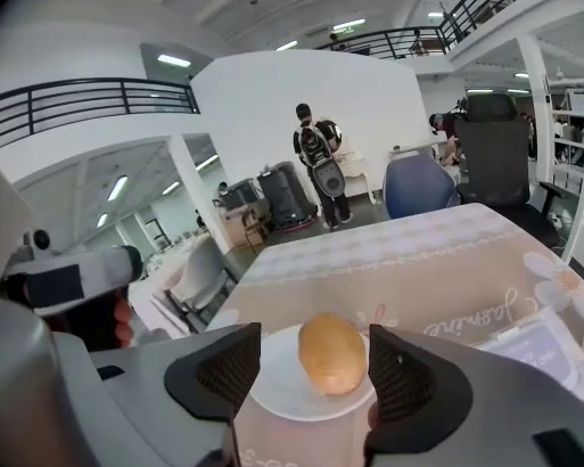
[request] Need the closer of point (181, 134) and point (396, 131) to the camera.
[reply] point (396, 131)
[request] For point (370, 231) and point (167, 134), whose distance to the camera is larger?
[reply] point (167, 134)
[request] How far back from the lens is point (380, 224)? In metres, please.
[reply] 0.4 meters
[request] Is point (154, 226) in excess of 3 meters from the lens?
[reply] yes
[request] What's the camera depth reading for point (434, 305)? In metres, please.
[reply] 0.2 meters
[request] How far does point (434, 305) sit from point (380, 224)? In metres, please.
[reply] 0.3 meters
